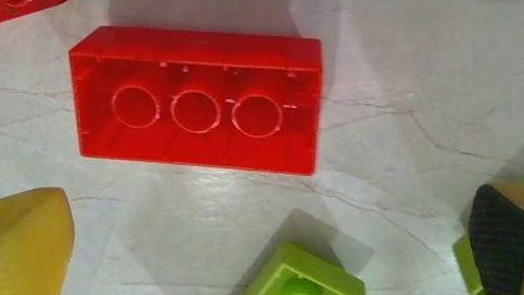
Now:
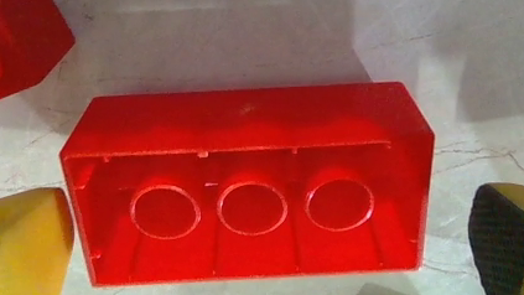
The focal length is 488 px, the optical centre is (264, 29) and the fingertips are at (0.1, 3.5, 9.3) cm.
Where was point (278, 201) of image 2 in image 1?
[213, 107]
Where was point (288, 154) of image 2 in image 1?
[220, 70]
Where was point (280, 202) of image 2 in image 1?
[215, 108]
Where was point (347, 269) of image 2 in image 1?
[261, 168]
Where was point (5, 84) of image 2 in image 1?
[41, 1]
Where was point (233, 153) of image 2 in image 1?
[183, 65]
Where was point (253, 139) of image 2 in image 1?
[197, 57]
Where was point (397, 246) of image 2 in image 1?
[298, 154]
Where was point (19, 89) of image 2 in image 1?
[49, 6]
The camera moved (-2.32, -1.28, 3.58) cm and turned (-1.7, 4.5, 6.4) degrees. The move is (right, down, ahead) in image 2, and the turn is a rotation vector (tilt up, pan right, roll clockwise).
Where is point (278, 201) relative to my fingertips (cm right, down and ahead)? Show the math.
Match in image 1: (213, 107)
Lens distortion: small
Corrected for the turn = (213, 107) rotated by (1.7, -4.5, -6.4) degrees = (183, 100)
Parallax in y = 100 - 201 = -101 px
Pixels from centre = 100 - 29 = 71 px
Depth = (focal length * move down - pixels from centre * move ahead) / parallax = (488 * (-1.28) - 71 * 3.58) / (-101) = (-624.64 - 254.18) / (-101) = -878.82 / (-101) = 8.7 cm
Right of the camera = (x - centre x) * depth / focal length = (278 - 264) * 8.7 / 488 = 0.2 cm
Down from the camera = (y - centre y) * depth / focal length = (201 - 29) * 8.7 / 488 = 3.1 cm
Offset = (right, down, depth) - fingertips = (0.2, 3.1, 8.7) - (0.1, 3.5, 9.3) = (0.1, -0.4, -0.6) cm
Would closing now pinch that exact spot? yes
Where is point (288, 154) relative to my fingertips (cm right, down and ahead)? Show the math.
Match in image 1: (220, 70)
Lens distortion: small
Corrected for the turn = (220, 70) rotated by (1.7, -4.5, -6.4) degrees = (185, 63)
Parallax in x = 185 - 288 = -103 px
Pixels from centre = 185 - 264 = -79 px
Depth = (focal length * move right - pixels from centre * move ahead) / parallax = (488 * (-2.32) - (-79) * 3.58) / (-103) = (-1132.16 - (-282.82)) / (-103) = -849.34 / (-103) = 8.2 cm
Right of the camera = (x - centre x) * depth / focal length = (288 - 264) * 8.2 / 488 = 0.4 cm
Down from the camera = (y - centre y) * depth / focal length = (154 - 29) * 8.2 / 488 = 2.1 cm
Offset = (right, down, depth) - fingertips = (0.4, 2.1, 8.2) - (0.1, 3.5, 9.3) = (0.3, -1.4, -1.1) cm
Would closing now pinch that exact spot? maybe
